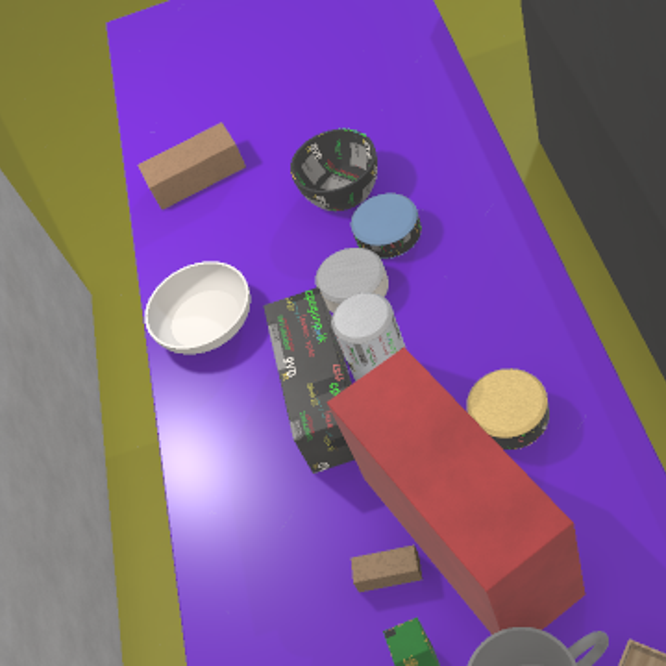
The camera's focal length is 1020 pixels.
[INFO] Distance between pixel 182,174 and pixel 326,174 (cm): 19.7
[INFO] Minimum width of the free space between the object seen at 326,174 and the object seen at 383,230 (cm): 1.8
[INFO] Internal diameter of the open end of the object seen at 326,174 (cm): 10.7
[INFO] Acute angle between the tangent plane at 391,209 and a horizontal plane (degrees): 0
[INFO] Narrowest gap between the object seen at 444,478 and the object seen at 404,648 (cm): 5.1
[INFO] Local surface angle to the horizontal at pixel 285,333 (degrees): 0
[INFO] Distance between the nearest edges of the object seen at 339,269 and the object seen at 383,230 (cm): 0.8
